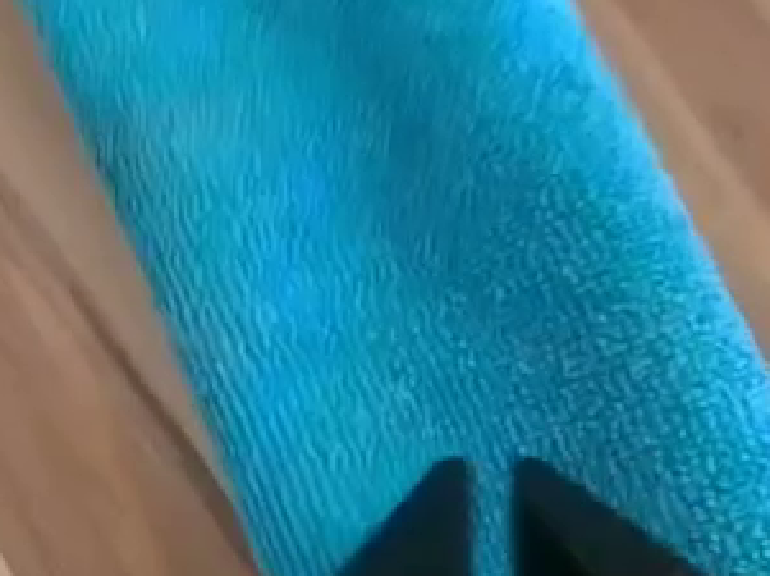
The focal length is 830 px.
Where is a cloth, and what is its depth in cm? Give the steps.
Pixel: (428, 193)
Opposite edges: (195, 394), (657, 161)
Apparent size = sqrt((657 - 195)^2 + (394 - 161)^2) = 517 px
Physical size ≈ 9.0 cm
Depth = focal length * physical size / apparent size = 830 * 9.0 / 517 = 14.4 cm
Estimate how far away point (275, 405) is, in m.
0.15
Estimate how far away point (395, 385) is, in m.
0.14
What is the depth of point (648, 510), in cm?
13.1
